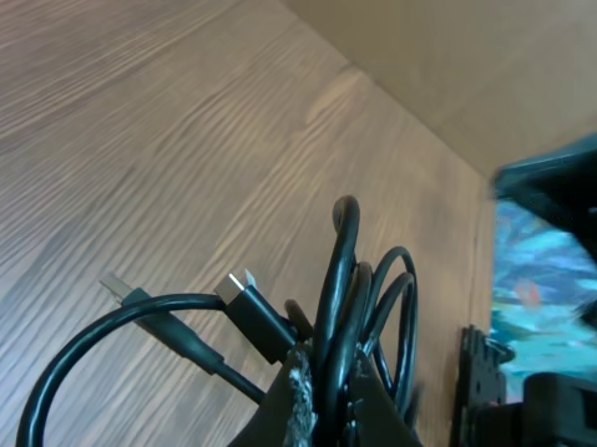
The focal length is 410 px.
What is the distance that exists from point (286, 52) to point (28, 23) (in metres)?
0.36

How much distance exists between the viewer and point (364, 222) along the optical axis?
0.59m

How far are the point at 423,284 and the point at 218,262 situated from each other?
0.31 meters

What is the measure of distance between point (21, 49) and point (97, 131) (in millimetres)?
115

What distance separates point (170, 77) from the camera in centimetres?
53.5

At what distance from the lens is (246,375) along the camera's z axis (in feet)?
1.31

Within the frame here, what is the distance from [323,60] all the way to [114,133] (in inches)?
16.78

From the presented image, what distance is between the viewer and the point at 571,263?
918mm

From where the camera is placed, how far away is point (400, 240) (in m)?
0.61

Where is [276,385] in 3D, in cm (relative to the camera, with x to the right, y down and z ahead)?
(-0.4, 2.9, 7.3)

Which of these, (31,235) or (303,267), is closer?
(31,235)

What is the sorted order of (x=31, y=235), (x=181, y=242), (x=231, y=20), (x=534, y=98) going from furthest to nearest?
(x=534, y=98), (x=231, y=20), (x=181, y=242), (x=31, y=235)

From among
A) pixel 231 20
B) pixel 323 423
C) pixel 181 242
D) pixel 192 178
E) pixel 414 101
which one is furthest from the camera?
pixel 414 101

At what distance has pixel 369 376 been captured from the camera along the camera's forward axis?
7.4 cm

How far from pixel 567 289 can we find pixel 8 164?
3.748 ft

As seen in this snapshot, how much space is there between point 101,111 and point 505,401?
615mm

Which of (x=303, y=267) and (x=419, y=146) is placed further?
(x=419, y=146)

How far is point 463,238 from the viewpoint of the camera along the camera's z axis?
701mm

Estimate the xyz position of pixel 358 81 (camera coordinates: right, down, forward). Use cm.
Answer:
(11.6, -27.3, 77.1)

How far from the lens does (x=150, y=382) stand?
1.176 ft

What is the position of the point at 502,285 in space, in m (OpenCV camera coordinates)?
(0.557, 0.170, 1.052)

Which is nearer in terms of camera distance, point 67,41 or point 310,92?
point 67,41

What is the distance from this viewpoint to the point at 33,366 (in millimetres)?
326
